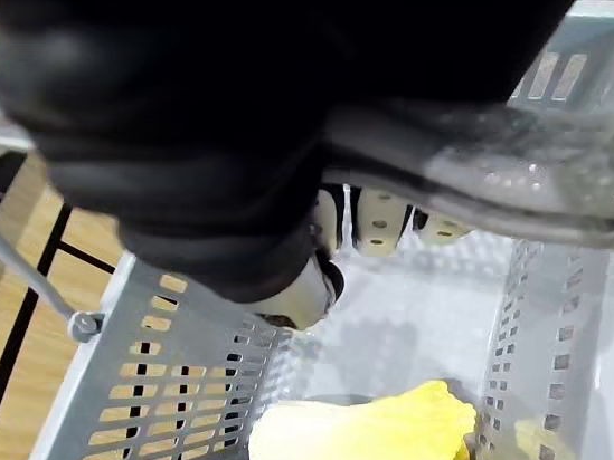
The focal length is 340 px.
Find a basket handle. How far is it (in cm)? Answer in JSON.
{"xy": [510, 174], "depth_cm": 5.7}
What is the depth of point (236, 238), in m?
0.063
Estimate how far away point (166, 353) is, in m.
0.248
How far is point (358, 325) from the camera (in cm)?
34.8
